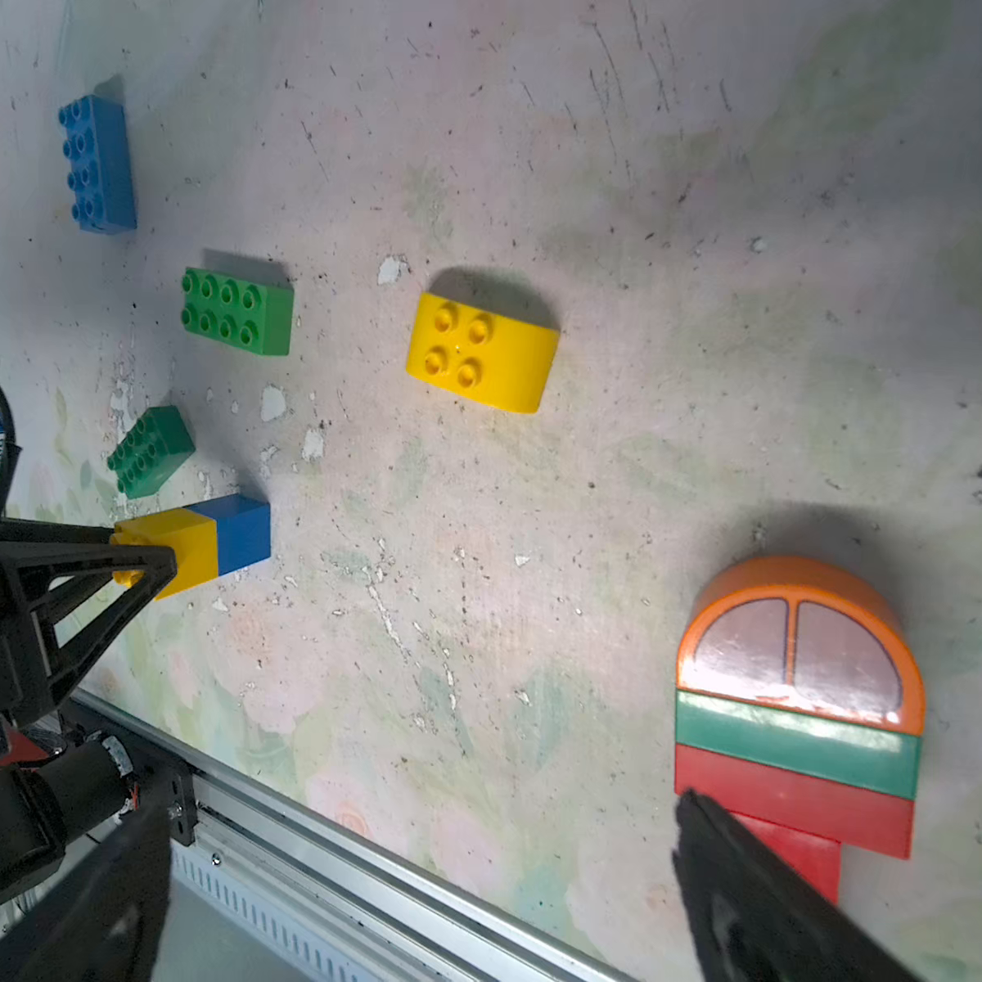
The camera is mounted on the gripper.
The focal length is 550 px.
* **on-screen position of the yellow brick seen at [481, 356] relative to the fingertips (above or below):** Above
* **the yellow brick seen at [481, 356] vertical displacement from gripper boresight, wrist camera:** Up 4cm
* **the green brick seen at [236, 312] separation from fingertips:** 26cm
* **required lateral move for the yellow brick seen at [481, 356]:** Right
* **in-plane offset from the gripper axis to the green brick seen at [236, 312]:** Left 9cm / up 4cm
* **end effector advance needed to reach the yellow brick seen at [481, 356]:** 16cm
